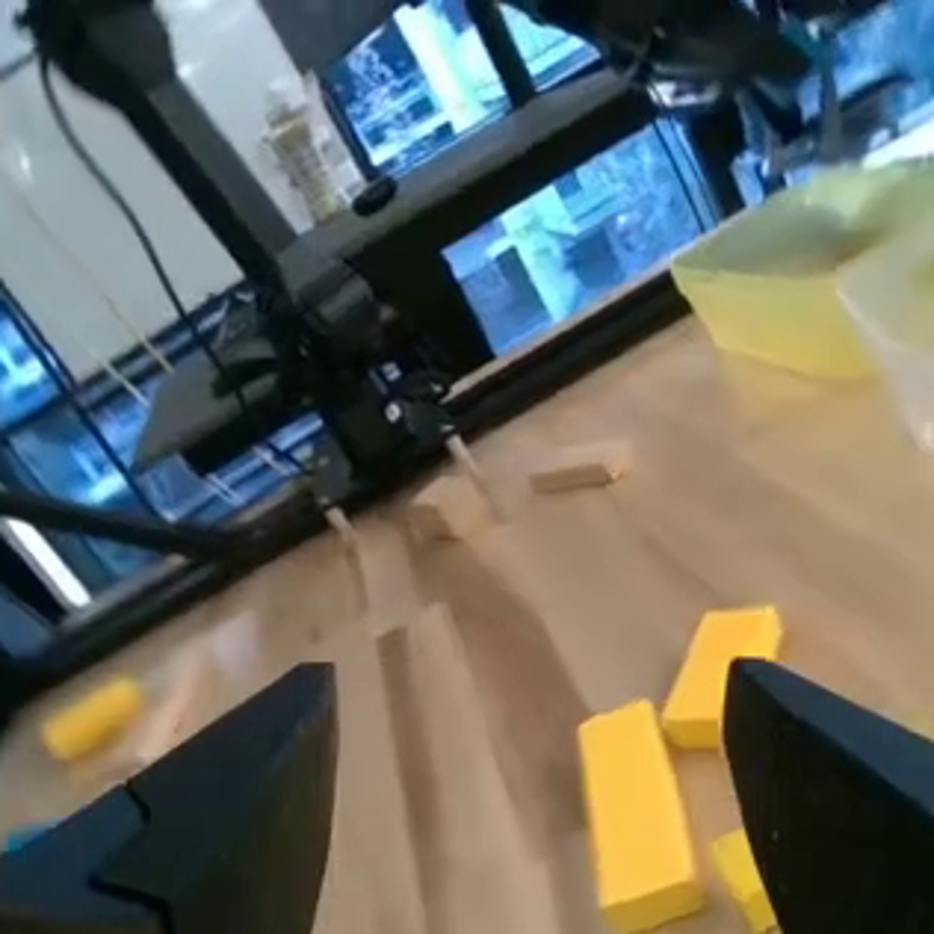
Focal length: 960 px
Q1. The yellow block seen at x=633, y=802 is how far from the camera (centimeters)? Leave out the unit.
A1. 32.0

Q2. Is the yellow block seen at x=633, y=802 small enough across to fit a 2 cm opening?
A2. No.

